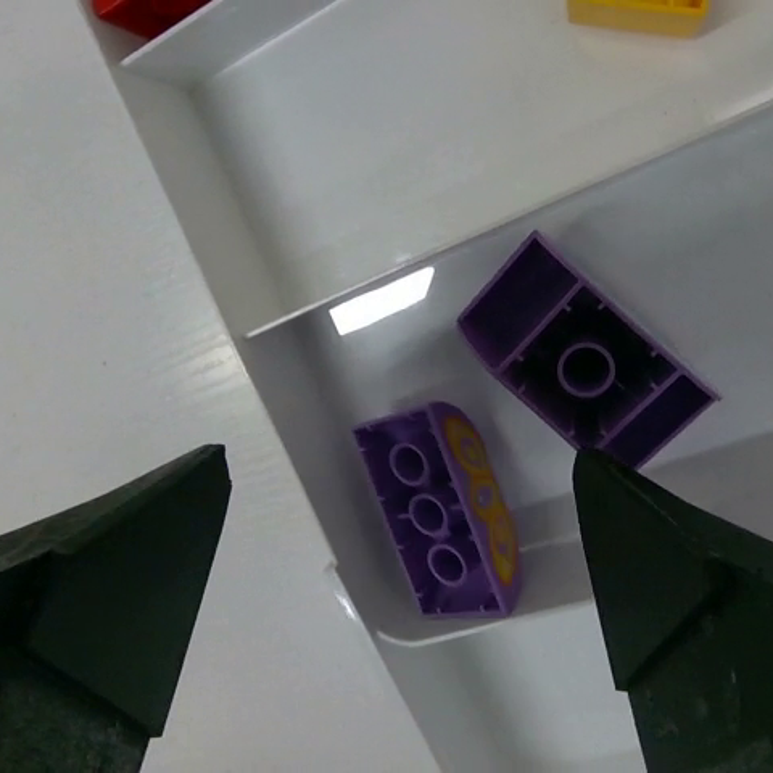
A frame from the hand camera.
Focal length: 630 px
**how far left-right is the purple brick near [549, 337] relative to the hand
Measure in cm.**
3.6cm to the right

**How far forward along the approach axis does the purple brick near [549, 337] sit relative to the gripper's fingertips? Measure in cm.**
2.4cm

